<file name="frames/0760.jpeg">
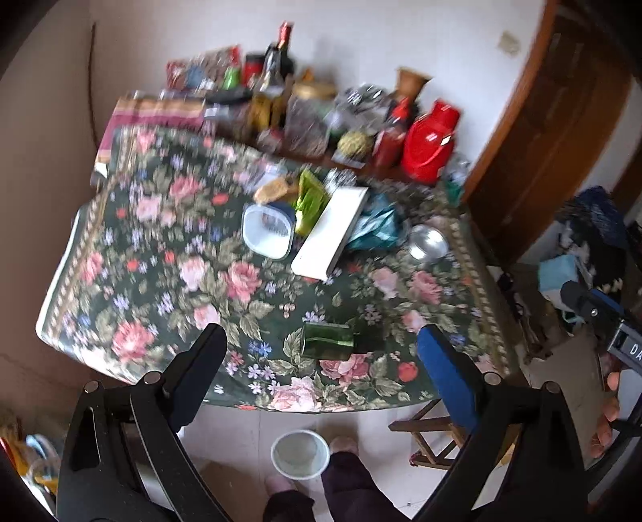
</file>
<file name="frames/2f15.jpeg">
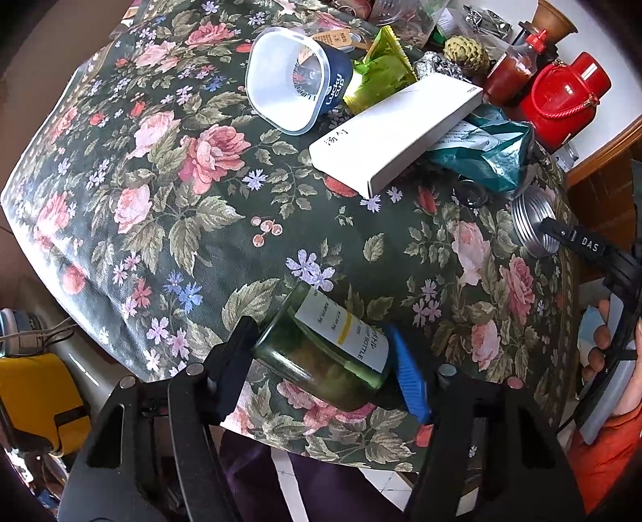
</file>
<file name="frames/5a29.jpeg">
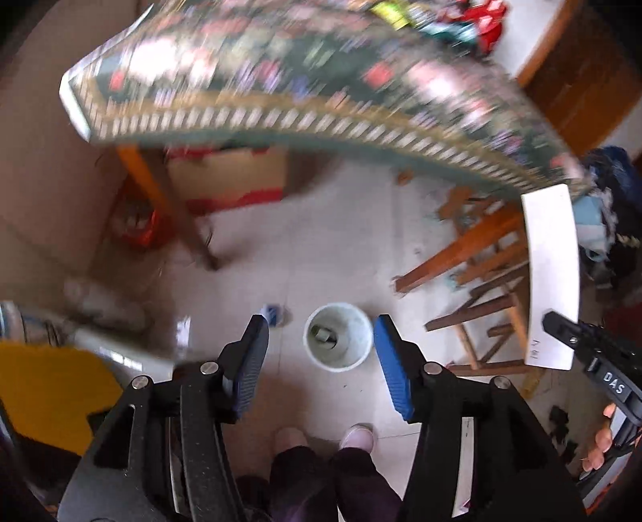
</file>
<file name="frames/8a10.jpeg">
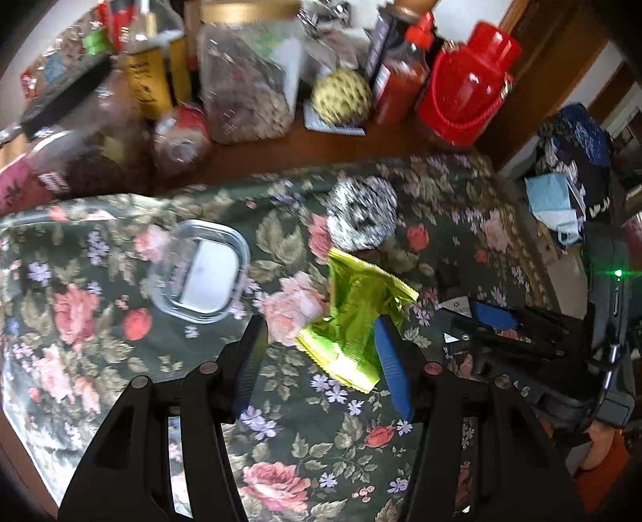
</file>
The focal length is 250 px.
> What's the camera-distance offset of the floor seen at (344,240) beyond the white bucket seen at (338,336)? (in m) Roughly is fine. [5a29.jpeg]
Roughly 0.16 m.
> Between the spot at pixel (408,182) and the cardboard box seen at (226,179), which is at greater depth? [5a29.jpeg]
The spot at pixel (408,182).
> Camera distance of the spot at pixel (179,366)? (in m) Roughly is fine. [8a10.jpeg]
Roughly 0.14 m.
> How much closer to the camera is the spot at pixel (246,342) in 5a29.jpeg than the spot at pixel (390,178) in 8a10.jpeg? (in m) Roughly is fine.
0.12 m.
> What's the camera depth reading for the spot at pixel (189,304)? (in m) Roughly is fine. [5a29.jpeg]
Roughly 0.70 m.
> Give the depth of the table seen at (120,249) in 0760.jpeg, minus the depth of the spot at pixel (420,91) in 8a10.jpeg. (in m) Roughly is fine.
0.04 m.
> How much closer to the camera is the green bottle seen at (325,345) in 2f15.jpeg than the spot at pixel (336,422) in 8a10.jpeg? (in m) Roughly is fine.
0.06 m.
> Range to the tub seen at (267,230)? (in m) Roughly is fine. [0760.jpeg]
Roughly 0.32 m.
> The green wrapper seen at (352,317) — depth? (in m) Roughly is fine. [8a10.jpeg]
Roughly 0.15 m.
